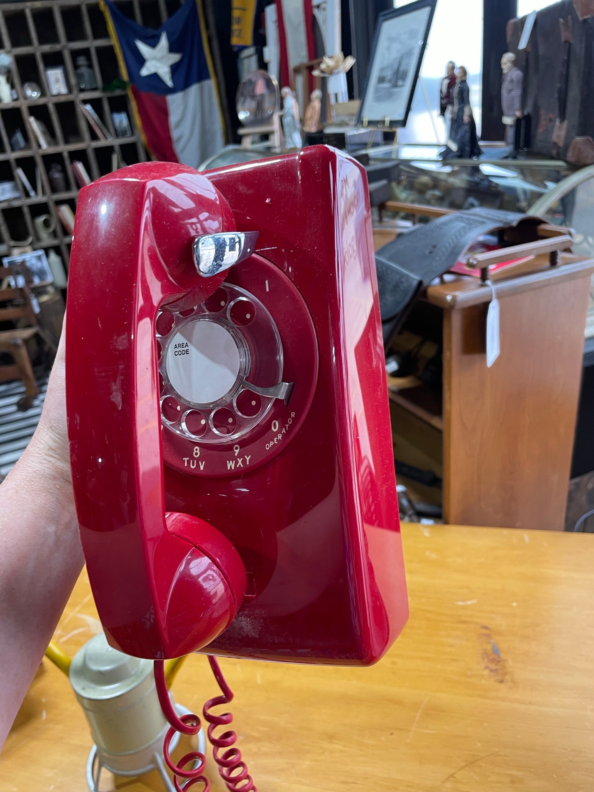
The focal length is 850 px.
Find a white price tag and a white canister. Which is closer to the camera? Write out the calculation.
White price tag: at (493, 330), depth ≈ 138.2 cm
White canister: at (119, 705), depth ≈ 88.1 cm
Comparison: 88.1 < 138.2
Closer to the camera: white canister
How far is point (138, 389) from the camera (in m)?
0.686
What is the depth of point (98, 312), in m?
0.690
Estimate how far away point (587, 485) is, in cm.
201.7
